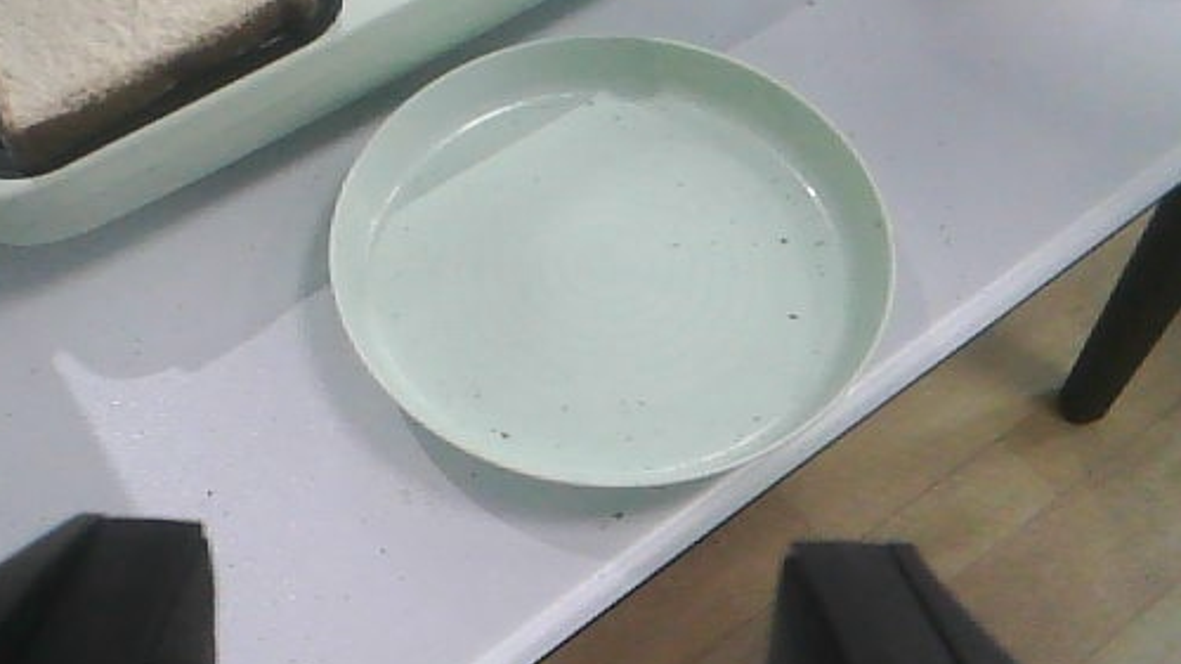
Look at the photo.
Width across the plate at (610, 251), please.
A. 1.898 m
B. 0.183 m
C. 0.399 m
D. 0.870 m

B

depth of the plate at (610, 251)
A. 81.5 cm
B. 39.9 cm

B

